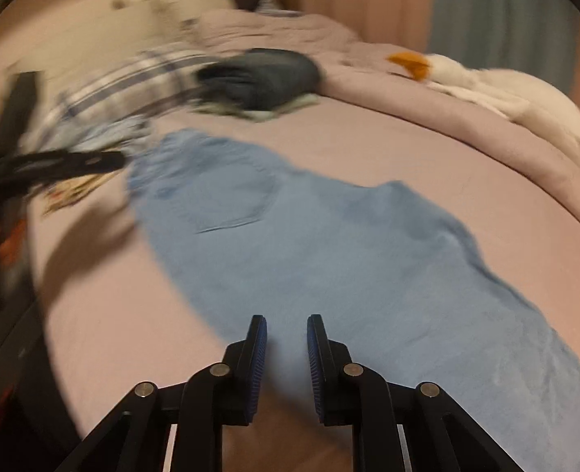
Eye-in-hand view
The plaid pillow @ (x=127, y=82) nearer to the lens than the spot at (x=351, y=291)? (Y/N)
N
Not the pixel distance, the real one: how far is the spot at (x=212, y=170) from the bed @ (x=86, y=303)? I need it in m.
Best guess: 0.192 meters.
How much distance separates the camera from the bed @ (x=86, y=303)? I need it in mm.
About 168 millimeters.
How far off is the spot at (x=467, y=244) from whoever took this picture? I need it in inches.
Its depth is about 7.1 inches.
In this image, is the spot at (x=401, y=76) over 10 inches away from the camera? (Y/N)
Y
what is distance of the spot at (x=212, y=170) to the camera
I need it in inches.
Roughly 10.5 inches.
